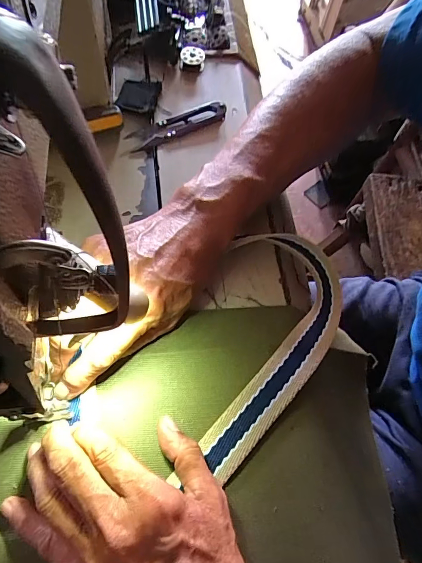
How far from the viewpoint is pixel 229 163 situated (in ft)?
0.930

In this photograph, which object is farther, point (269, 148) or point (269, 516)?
point (269, 148)

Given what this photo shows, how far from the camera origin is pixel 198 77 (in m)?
0.409

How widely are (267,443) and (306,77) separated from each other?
0.278 metres

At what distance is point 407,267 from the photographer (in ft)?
2.308

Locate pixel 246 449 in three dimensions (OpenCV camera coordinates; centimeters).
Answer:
(2.3, 11.1, 23.4)

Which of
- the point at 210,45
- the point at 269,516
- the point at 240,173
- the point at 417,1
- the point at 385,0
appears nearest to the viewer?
the point at 269,516

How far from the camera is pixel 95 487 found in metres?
0.175

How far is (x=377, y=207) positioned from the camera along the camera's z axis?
30.00 inches

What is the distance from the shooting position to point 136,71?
0.404m

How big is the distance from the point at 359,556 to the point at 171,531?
15.4cm

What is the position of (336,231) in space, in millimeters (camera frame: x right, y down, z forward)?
(296, -113, 926)

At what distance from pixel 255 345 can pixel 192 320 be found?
0.050 meters

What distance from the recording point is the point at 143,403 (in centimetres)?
24.5

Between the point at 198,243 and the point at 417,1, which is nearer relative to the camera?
the point at 198,243

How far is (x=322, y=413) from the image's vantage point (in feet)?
0.852

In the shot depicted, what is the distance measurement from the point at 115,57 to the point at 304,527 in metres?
0.437

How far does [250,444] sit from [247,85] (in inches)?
14.05

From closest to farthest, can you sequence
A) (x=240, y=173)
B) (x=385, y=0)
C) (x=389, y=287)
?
(x=240, y=173)
(x=389, y=287)
(x=385, y=0)

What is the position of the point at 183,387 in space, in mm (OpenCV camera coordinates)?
(-19, 76, 254)

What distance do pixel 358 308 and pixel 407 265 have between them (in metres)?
0.291

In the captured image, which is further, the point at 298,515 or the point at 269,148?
the point at 269,148

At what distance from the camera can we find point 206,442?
0.770 feet
